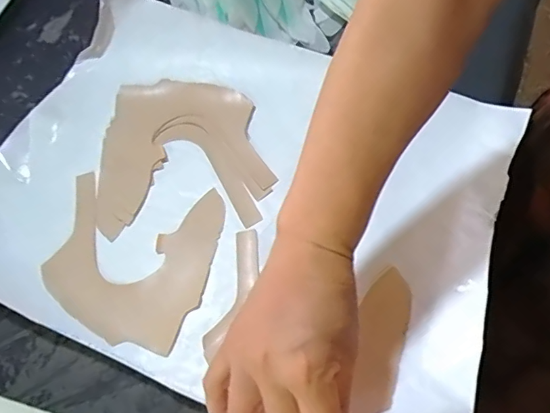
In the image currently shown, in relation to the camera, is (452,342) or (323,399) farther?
(452,342)

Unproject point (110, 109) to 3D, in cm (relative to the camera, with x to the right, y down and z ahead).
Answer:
(-18.2, -10.8, 53.3)

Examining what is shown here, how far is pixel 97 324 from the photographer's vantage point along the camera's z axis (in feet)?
1.311

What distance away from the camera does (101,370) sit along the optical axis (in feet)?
1.301

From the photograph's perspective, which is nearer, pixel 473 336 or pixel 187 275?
pixel 473 336

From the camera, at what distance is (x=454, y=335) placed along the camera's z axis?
0.364m

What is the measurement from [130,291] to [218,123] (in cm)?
19.7

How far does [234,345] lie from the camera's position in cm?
30.1

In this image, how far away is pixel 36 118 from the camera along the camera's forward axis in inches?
19.92

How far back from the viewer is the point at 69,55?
0.579m

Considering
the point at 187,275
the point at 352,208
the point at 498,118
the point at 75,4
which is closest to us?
the point at 352,208

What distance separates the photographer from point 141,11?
53.4 cm

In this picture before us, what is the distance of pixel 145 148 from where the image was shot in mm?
493

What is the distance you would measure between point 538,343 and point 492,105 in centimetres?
23.7

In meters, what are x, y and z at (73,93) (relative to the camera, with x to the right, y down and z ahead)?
(-0.223, -0.125, 0.531)

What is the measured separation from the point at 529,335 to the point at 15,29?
2.221 feet

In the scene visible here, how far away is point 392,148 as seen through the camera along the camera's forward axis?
0.981ft

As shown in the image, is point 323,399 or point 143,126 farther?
point 143,126

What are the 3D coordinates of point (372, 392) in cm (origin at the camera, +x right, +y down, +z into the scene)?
(7.0, 13.4, 34.7)

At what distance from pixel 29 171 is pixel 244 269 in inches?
9.94

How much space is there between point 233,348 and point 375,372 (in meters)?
0.120

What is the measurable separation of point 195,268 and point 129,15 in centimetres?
30.1

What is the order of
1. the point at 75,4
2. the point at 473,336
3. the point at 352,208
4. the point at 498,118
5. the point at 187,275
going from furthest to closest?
the point at 75,4, the point at 498,118, the point at 187,275, the point at 473,336, the point at 352,208
